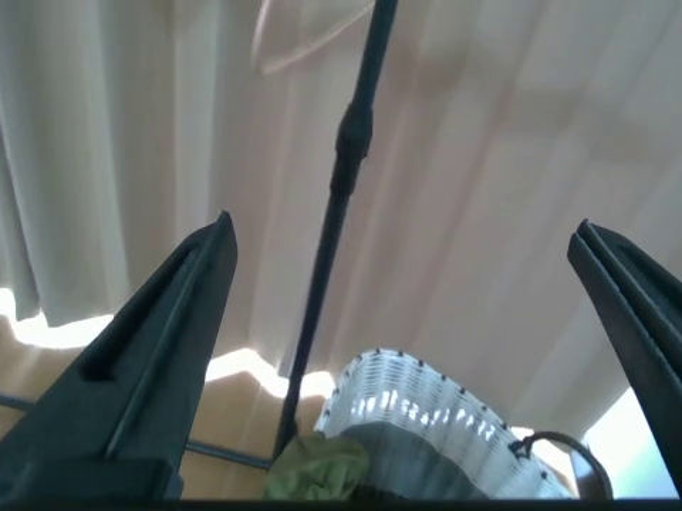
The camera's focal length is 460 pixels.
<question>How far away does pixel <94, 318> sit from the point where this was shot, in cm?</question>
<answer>108</answer>
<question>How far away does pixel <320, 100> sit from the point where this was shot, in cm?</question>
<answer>76</answer>
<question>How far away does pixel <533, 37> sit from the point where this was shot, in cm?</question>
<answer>69</answer>
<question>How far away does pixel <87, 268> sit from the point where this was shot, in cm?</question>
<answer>101</answer>
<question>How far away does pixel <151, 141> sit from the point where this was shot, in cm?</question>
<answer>80</answer>
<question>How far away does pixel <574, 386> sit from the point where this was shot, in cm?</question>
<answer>100</answer>
